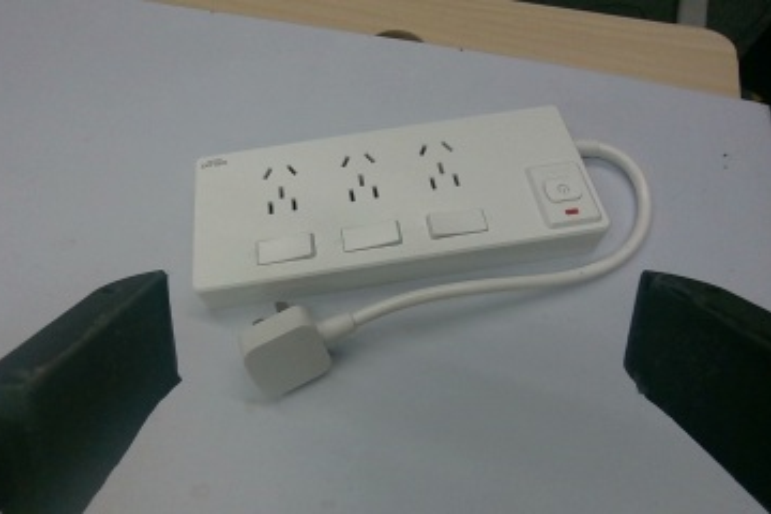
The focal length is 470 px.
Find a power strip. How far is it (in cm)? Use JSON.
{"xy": [461, 195], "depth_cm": 24.5}
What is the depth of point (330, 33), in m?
0.351
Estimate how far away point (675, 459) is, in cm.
20.3
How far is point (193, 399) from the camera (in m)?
0.229
